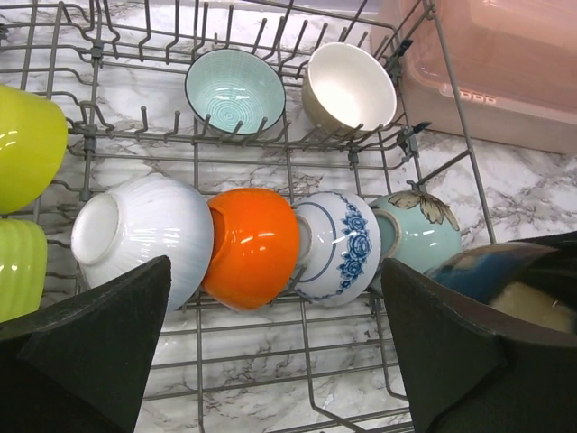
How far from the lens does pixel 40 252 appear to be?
268 mm

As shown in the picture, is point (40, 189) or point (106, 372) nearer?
point (106, 372)

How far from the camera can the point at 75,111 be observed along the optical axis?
1.347ft

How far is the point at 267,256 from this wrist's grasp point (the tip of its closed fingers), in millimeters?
146

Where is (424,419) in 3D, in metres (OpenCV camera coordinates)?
(0.039, 0.058, 0.102)

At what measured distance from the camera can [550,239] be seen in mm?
203

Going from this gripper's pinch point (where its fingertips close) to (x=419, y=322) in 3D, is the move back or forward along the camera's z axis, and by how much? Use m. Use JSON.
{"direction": "back", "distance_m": 0.045}

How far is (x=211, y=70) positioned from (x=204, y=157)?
101mm

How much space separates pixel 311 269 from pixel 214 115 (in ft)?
0.70

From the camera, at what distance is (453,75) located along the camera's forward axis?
1.229 feet

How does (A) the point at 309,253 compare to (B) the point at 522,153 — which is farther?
(B) the point at 522,153

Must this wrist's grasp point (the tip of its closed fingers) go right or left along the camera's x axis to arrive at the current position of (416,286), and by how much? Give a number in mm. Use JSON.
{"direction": "right", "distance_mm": 45}

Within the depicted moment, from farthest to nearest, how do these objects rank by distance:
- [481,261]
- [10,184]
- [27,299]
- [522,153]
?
[522,153] → [10,184] → [27,299] → [481,261]

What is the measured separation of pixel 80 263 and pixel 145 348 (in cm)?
17.7

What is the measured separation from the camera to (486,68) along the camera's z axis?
423mm

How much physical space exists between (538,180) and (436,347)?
64.9cm

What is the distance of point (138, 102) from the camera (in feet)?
1.44

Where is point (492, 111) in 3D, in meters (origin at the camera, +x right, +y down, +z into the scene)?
(0.275, -0.150, 0.479)

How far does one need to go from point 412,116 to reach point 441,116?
1.62 inches

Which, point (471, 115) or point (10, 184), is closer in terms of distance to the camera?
point (10, 184)

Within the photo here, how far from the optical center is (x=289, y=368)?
1.276ft

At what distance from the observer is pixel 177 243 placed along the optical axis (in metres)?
0.26

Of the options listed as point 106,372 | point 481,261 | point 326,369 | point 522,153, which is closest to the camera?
point 106,372

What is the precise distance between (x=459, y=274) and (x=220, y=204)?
0.633 ft

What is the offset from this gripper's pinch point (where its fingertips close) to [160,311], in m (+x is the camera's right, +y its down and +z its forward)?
(-0.044, 0.017, -0.011)

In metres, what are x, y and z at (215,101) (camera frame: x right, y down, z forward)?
(-0.089, -0.138, 0.409)

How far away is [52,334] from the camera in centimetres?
7.6
